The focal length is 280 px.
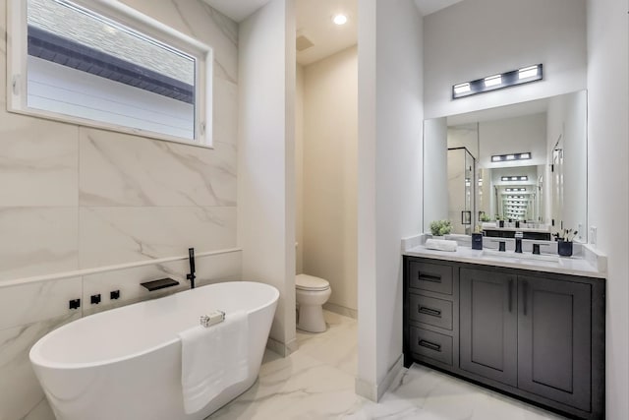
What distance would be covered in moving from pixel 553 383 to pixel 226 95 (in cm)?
331

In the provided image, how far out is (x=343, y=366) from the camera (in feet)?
7.28

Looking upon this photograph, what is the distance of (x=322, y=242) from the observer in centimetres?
341

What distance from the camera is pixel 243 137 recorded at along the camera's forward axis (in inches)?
108

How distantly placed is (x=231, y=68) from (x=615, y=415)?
359 cm

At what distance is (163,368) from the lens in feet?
4.55

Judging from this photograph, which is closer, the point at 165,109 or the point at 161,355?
the point at 161,355

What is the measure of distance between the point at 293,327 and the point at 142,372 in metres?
1.35

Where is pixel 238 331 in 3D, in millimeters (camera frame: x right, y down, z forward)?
(-459, 734, 1671)

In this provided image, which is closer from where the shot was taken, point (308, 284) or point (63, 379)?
point (63, 379)

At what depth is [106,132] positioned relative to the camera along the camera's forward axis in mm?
1979

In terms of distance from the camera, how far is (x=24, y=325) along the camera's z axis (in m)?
1.59

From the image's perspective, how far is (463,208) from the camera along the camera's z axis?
2479mm

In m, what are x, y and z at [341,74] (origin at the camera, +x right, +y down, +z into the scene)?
(0.32, -1.59, 3.25)

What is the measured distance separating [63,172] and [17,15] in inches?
37.6

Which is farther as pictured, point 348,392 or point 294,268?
point 294,268

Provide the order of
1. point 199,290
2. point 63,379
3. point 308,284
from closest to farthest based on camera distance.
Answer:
point 63,379, point 199,290, point 308,284

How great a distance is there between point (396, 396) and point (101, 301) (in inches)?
82.7

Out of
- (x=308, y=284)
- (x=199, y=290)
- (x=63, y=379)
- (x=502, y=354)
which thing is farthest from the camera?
(x=308, y=284)

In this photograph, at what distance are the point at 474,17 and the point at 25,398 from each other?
164 inches

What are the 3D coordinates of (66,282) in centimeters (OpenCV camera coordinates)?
(-156, 46, 175)

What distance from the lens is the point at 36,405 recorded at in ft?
5.25

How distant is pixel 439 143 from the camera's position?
2.56m
